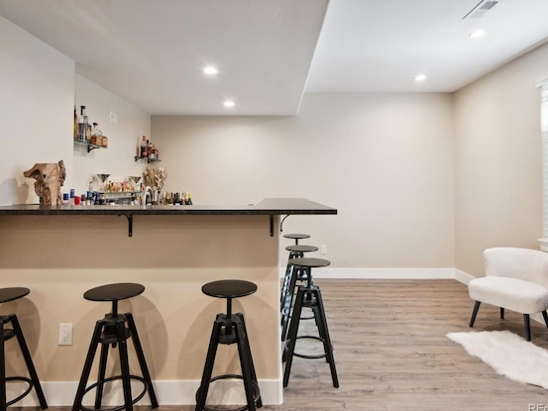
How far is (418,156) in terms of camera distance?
4.51 m

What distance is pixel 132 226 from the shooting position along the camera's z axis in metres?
1.89

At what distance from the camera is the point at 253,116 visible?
4.62 metres

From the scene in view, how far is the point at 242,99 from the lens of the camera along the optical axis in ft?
12.4

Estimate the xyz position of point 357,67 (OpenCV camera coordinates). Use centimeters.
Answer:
(94, -156, 356)

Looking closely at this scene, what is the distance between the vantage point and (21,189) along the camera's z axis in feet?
6.84

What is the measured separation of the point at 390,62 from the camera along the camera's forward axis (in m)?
3.42

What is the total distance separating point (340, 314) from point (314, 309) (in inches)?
46.5

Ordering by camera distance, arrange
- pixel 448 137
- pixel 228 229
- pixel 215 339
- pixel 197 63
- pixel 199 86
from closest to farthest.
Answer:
pixel 215 339, pixel 228 229, pixel 197 63, pixel 199 86, pixel 448 137

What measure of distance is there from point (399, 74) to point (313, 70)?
105cm

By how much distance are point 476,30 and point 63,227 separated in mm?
3510

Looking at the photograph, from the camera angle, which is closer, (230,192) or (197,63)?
(197,63)

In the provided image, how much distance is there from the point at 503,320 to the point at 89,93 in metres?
4.60

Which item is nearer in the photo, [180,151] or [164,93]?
[164,93]

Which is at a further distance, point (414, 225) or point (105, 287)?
point (414, 225)

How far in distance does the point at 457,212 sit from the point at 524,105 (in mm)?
1651

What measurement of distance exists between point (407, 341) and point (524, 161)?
223cm

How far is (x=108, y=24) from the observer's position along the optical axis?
6.74 ft

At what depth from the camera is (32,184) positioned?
216cm

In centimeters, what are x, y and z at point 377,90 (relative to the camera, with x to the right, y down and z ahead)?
(145, -162, 441)

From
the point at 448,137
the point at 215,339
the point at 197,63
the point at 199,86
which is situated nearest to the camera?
the point at 215,339

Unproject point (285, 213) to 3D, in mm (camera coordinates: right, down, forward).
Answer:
(66, 44, 1737)

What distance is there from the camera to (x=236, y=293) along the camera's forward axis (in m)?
1.59
